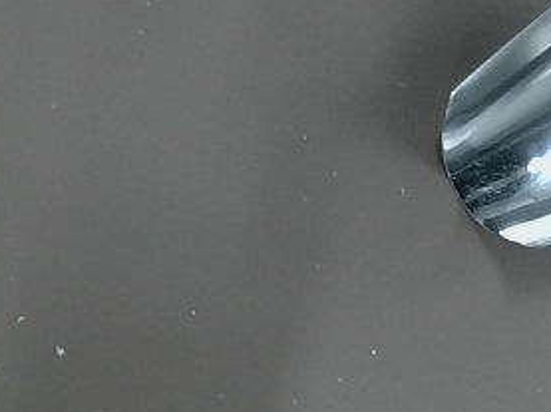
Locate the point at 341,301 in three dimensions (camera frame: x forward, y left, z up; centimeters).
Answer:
(35.6, -2.5, -3.7)

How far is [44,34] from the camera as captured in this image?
0.38 meters

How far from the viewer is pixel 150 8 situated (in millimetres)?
373

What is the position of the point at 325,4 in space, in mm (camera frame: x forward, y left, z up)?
(368, -20, 81)

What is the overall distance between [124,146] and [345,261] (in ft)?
0.32

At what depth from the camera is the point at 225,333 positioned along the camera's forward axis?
0.36 metres

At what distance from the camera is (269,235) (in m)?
0.36

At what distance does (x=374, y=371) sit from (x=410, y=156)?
0.278 feet

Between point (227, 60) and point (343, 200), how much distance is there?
72mm

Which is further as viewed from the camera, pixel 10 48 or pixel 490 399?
pixel 10 48

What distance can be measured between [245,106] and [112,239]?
7.3cm

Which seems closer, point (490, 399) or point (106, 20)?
point (490, 399)

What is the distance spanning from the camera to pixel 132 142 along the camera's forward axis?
36.9 cm

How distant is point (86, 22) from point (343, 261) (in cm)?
13.9

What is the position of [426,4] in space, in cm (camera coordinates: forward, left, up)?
(36.5, -6.1, 8.1)

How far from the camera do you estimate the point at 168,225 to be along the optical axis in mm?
364

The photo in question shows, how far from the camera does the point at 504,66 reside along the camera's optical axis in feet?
1.15

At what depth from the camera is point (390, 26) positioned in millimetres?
365

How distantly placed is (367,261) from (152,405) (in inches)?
3.84

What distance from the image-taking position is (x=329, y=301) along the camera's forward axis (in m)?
0.36
